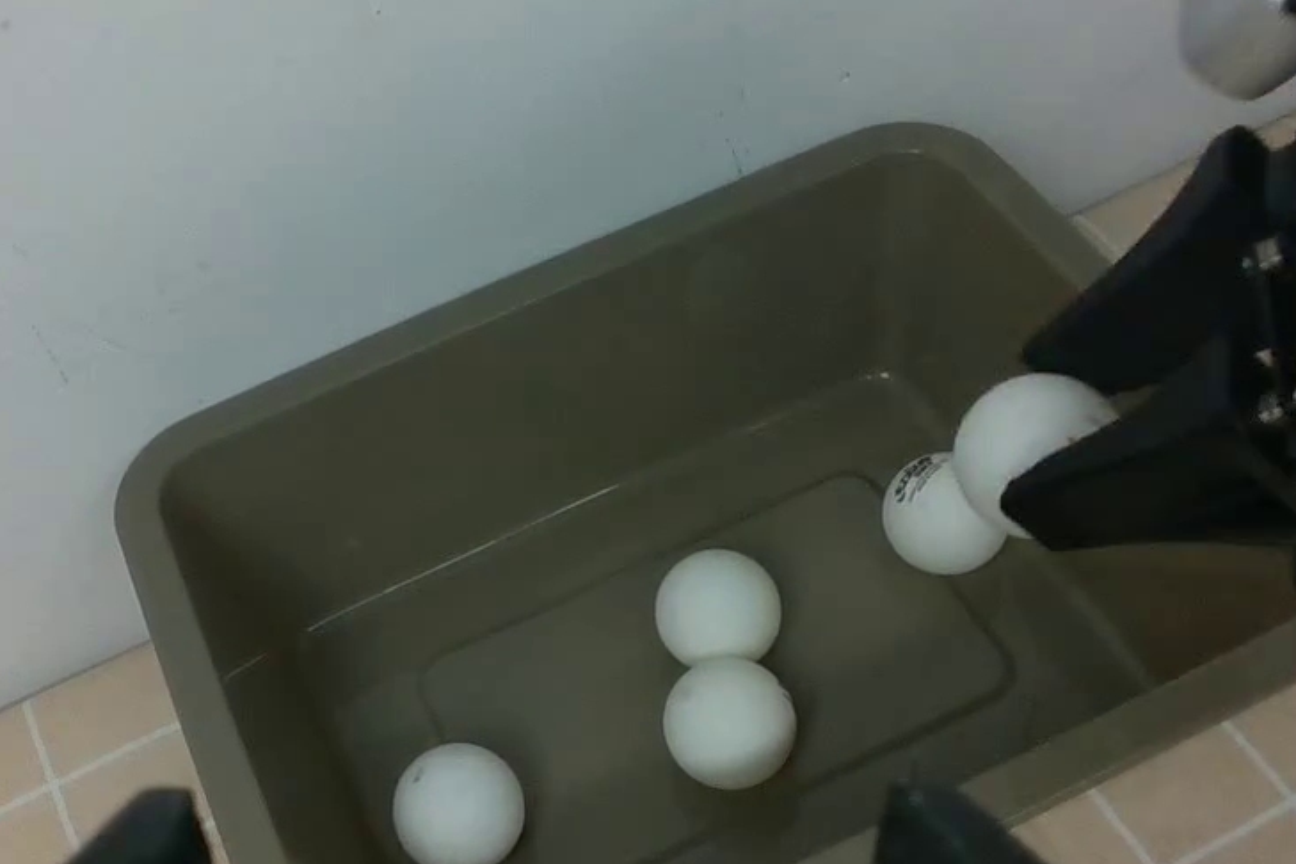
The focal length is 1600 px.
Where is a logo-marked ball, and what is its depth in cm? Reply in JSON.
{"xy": [932, 516], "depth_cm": 52.2}
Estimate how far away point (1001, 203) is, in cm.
51.0
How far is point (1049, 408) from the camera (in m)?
0.379
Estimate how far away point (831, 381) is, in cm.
59.0
